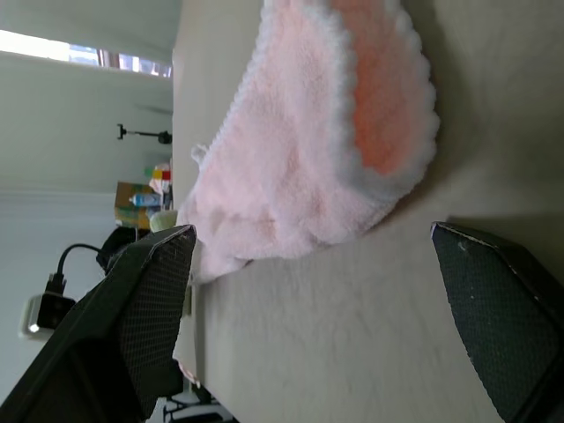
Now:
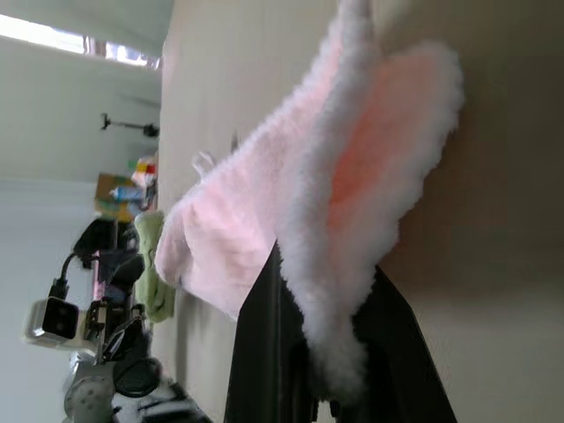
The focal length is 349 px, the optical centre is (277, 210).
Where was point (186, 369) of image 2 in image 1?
[205, 365]
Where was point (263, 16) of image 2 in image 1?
out of view
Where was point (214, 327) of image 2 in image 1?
[229, 317]
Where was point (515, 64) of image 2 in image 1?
out of view
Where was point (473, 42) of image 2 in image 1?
out of view
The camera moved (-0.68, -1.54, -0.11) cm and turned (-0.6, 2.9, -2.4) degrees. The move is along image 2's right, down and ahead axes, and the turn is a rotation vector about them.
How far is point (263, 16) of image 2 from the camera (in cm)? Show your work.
Match in image 1: out of view, so can't triangulate
Depth ≈ 25.0 cm
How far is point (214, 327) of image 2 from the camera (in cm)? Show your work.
Match in image 1: (229, 317)
Lens distortion: small
Without the rotation = (229, 317) rotated by (0.6, -2.9, 2.4) degrees = (207, 311)
Parallax in y = 311 - 327 = -16 px
Pixels from centre = 311 - 210 = 101 px
Depth = (focal length · move down - pixels from centre · move ahead) / parallax = (349 · (-1.54) - 101 · (-0.11)) / (-16) = (-537.46 - (-11.11)) / (-16) = -526.35 / (-16) = 32.9 cm
